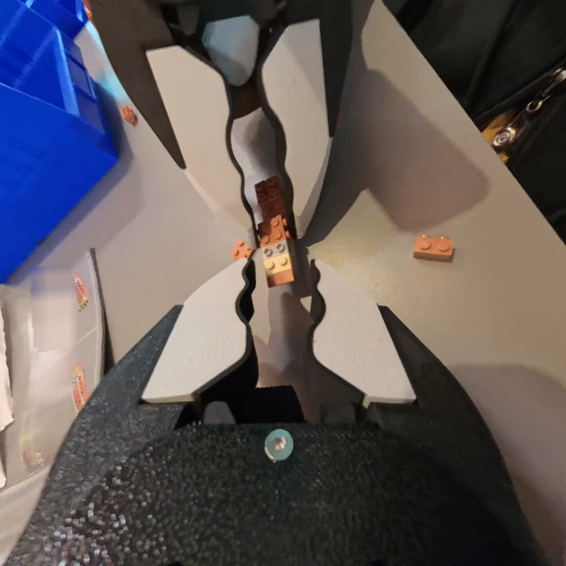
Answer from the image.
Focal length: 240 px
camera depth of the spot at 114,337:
0.22 m
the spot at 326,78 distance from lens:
0.10 m
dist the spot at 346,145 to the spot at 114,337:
0.25 m
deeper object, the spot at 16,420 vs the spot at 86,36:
the spot at 86,36
